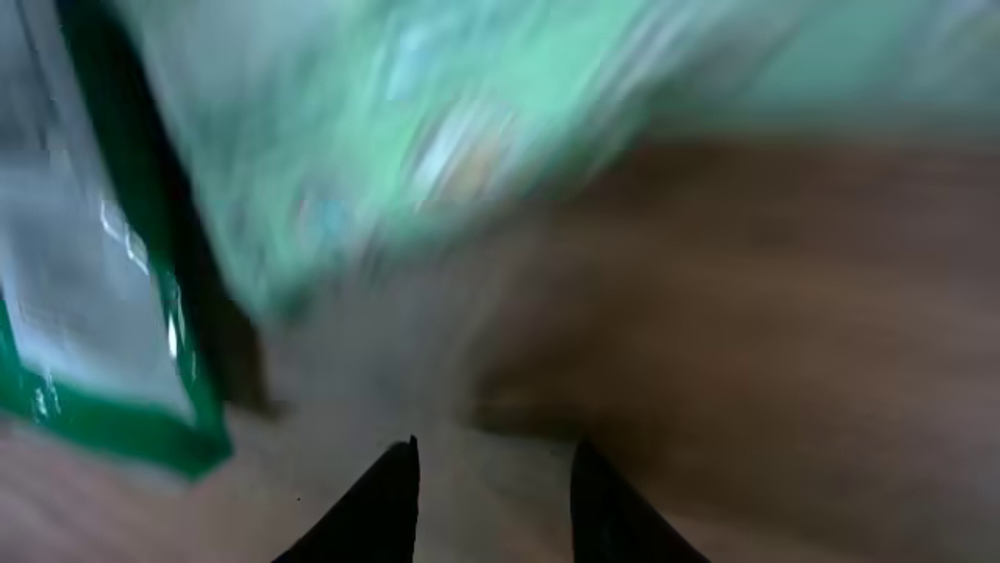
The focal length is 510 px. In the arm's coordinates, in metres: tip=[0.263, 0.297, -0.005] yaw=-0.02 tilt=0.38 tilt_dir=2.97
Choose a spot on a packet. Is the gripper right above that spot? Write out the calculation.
Packet: pixel (467, 127)
Where the gripper would land: (507, 443)
Error right in the image ≈ -0.007 m
Error up in the image ≈ 0.060 m
Image right, in the arm's axes = (cos(yaw), sin(yaw)) = (cos(-0.02), sin(-0.02)) = (1.000, -0.020)
Image up, in the arm's axes = (-sin(yaw), cos(yaw)) = (0.020, 1.000)
Move = error right * image right + error up * image up = -0.007 * (1.000, -0.020) + 0.060 * (0.020, 1.000) = (-0.006, 0.060) m
New position = tip + move = (0.263, 0.297) + (-0.006, 0.060) = (0.257, 0.357) m
Distance to move = sqrt((-0.006)^2 + 0.060^2) = 0.060 m
Lined up (within 0.02 m)? 0.060 >= 0.02, so no
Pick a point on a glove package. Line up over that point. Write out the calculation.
Glove package: pixel (94, 282)
Where the gripper would land: (507, 443)
Error right in the image ≈ -0.098 m
Error up in the image ≈ 0.024 m
Image right, in the arm's axes = (cos(yaw), sin(yaw)) = (cos(-0.02), sin(-0.02)) = (1.000, -0.020)
Image up, in the arm's axes = (-sin(yaw), cos(yaw)) = (0.020, 1.000)
Move = error right * image right + error up * image up = -0.098 * (1.000, -0.020) + 0.024 * (0.020, 1.000) = (-0.098, 0.026) m
New position = tip + move = (0.263, 0.297) + (-0.098, 0.026) = (0.165, 0.323) m
Distance to move = sqrt((-0.098)^2 + 0.026^2) = 0.101 m
Lined up to begin with (within 0.02 m)? 0.101 >= 0.02, so no
